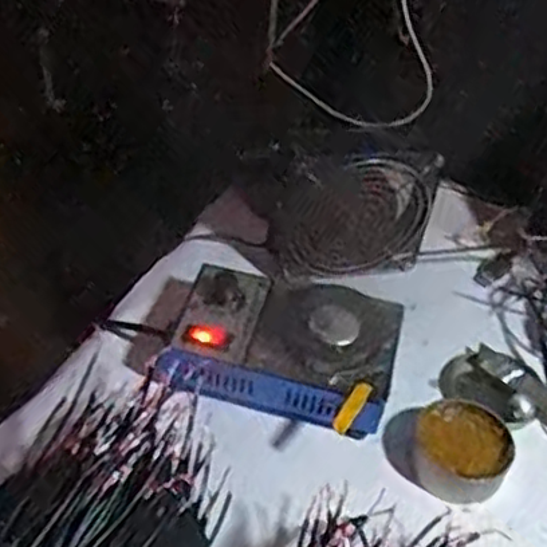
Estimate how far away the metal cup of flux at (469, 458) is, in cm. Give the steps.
Opposite edges: (463, 399), (463, 504)
True span ≈ 6.9 cm
Span in the image = 504 - 399 = 105 px
Focal length ≈ 810 px
Depth = focal length · true span / span in the image = 810 · 6.9 / 105 = 53.2 cm
